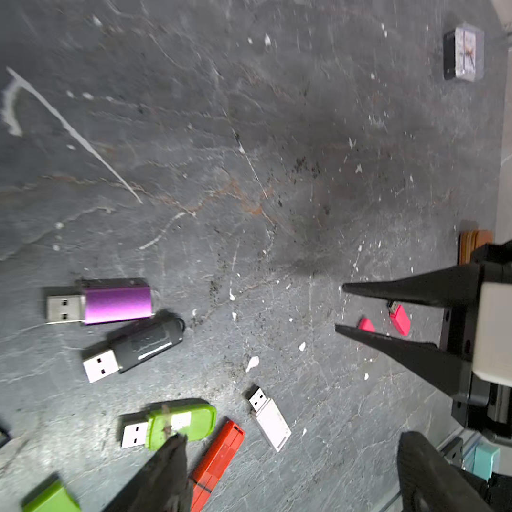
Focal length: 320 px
The TCP must translate sideways to align with the red drive at (225, 446), by 1.8 inches left.
The range from the camera to the red drive at (225, 446) is 8.4 inches.
